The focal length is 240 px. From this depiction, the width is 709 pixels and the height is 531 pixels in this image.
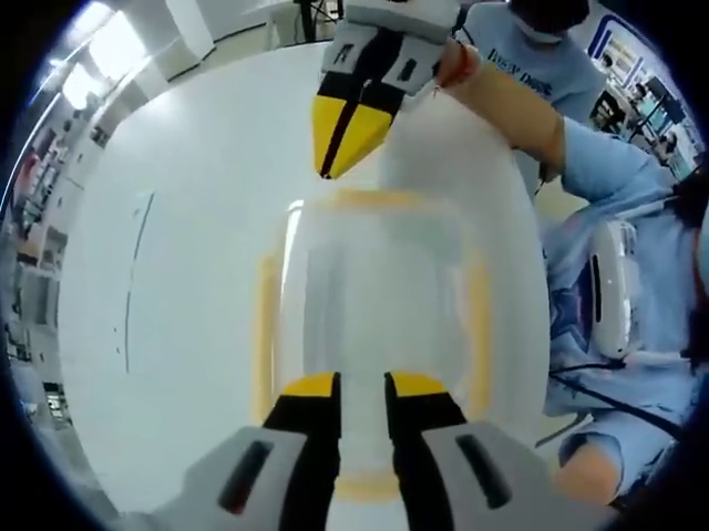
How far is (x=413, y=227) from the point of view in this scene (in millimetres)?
231

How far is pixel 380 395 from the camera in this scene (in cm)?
18.9

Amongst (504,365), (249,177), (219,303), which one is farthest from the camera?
(249,177)

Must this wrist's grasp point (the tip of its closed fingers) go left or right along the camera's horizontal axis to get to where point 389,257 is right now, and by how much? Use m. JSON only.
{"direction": "right", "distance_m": 0.031}

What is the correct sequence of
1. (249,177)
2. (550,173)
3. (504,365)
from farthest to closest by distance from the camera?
(550,173), (249,177), (504,365)

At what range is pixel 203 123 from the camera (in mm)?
304

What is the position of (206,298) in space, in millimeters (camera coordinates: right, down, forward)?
(-172, 37, 219)

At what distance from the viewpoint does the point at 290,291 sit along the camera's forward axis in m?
0.22

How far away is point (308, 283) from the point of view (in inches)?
8.64

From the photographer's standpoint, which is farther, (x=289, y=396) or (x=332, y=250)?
(x=332, y=250)

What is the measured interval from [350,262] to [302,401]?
156mm

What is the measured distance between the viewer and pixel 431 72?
10.9 centimetres

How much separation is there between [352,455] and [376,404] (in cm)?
6.4

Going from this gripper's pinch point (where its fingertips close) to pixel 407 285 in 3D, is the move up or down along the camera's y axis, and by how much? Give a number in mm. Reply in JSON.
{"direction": "up", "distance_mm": 31}

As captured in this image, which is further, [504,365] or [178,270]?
[178,270]

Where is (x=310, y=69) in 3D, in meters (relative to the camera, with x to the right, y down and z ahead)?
(-0.096, -0.381, 0.327)

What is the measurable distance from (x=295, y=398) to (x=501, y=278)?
22.3cm

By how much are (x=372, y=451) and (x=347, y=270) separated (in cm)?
18.5

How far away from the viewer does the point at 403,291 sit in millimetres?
214

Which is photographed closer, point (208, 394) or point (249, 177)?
point (208, 394)

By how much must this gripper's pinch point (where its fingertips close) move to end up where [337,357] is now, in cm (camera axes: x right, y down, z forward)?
(-1.8, 3.4, 7.6)

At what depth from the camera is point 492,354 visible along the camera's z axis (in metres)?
0.19

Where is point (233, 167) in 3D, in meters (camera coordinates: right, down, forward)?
(-0.172, -0.132, 0.264)

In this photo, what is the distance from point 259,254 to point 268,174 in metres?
0.10

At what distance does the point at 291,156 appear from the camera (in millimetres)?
262

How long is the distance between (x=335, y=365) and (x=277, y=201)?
18.3cm

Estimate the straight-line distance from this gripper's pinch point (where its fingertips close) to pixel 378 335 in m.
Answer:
0.08
